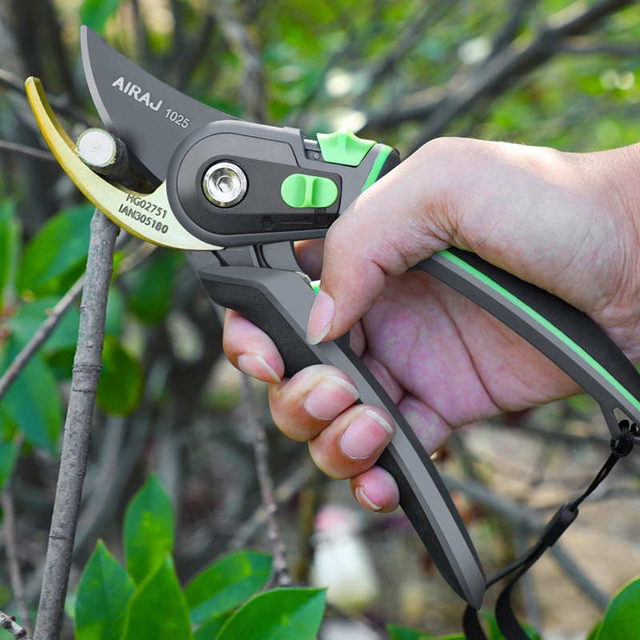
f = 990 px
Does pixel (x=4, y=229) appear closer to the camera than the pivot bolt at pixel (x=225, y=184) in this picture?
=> No.
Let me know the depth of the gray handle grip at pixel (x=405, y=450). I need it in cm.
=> 29.3 centimeters.
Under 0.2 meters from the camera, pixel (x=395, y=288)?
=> No.
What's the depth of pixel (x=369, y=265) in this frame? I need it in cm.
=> 29.4 centimeters.
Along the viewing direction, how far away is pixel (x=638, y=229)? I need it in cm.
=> 30.5 centimeters.
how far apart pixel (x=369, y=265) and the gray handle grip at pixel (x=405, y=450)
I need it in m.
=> 0.056 meters.
